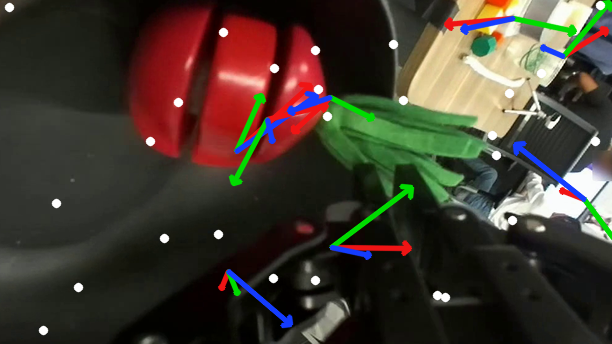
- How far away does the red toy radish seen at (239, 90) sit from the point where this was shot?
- About 13.2 centimeters
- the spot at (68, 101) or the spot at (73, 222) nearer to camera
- The spot at (68, 101)
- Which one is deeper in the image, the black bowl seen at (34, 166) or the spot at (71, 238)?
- The spot at (71, 238)
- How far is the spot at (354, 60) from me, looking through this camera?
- About 16.3 centimeters
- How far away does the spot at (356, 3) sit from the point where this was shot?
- About 13.5 centimeters
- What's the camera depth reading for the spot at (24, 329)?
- About 15.4 centimeters
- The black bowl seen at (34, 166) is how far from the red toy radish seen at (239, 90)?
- About 7.1 centimeters
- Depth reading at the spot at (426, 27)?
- About 74.2 centimeters
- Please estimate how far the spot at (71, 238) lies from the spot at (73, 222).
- About 0.7 centimeters
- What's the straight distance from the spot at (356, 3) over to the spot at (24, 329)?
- About 15.3 centimeters
